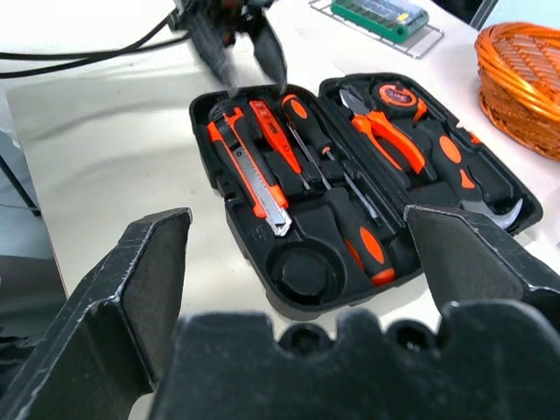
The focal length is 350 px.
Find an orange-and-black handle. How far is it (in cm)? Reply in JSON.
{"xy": [366, 248], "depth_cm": 26.4}
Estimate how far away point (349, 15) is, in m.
0.54
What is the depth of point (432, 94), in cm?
46.1
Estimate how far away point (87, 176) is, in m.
0.29
